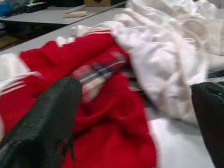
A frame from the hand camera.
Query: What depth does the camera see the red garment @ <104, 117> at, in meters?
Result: 0.232 meters
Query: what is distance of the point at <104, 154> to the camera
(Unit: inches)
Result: 7.9 inches
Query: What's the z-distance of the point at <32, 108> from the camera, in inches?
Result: 2.8 inches
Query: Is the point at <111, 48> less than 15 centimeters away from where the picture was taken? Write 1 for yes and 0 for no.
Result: 0
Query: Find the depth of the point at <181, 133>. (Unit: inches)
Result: 9.1 inches
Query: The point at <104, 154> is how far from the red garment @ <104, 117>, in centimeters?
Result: 4.5 centimeters
